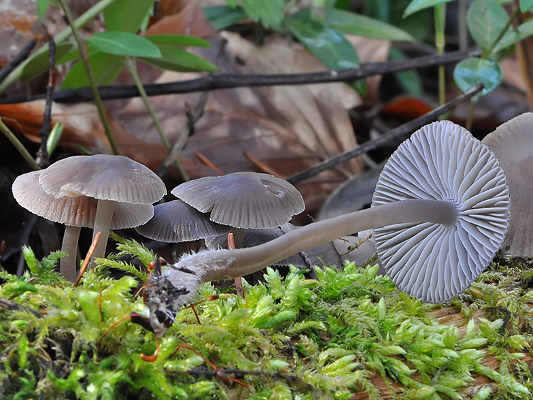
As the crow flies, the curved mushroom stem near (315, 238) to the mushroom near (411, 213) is 17 millimeters.
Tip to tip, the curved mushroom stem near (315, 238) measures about 43 millimeters.
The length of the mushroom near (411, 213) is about 59 millimeters.
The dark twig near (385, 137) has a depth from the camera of 158 millimeters.
